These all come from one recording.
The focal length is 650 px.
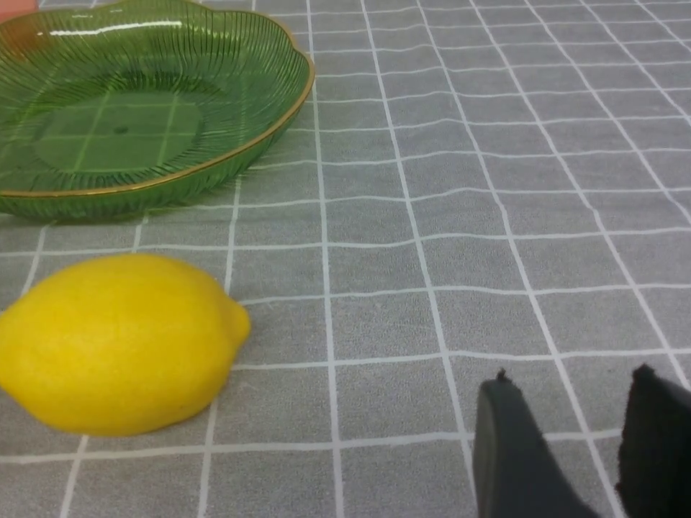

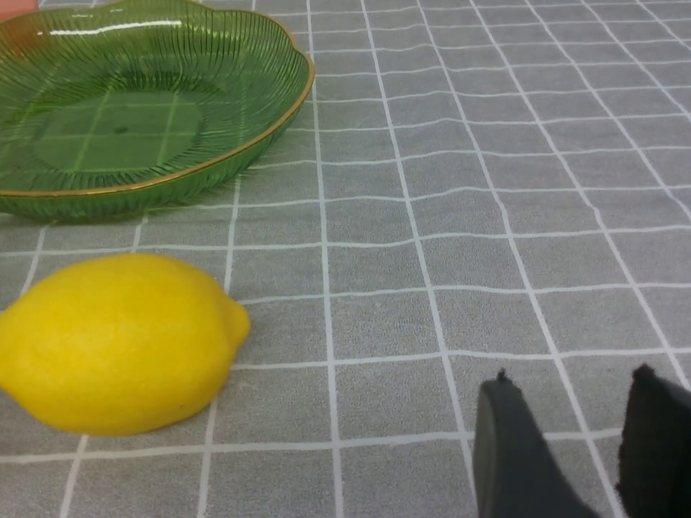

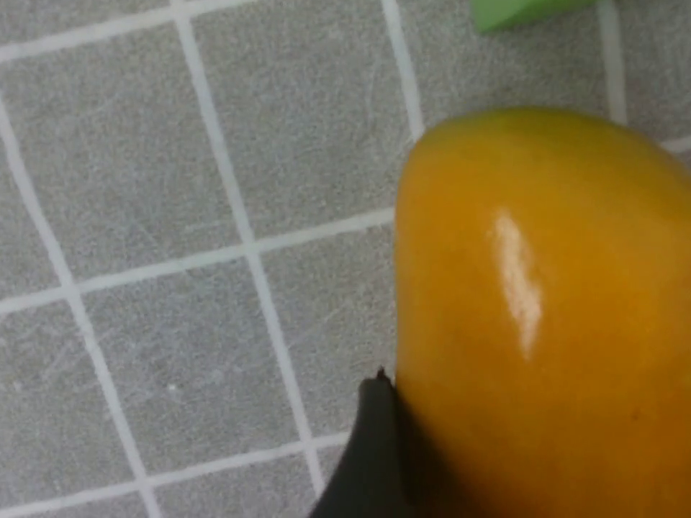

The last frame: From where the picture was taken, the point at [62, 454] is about 143 millimeters away.
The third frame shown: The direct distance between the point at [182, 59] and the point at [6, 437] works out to 91 millimeters.
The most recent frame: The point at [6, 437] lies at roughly 142 millimeters from the camera.
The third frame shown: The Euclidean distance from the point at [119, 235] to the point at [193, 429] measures 46 millimeters.
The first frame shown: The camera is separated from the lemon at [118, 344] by 212 millimeters.
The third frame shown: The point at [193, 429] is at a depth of 145 millimeters.
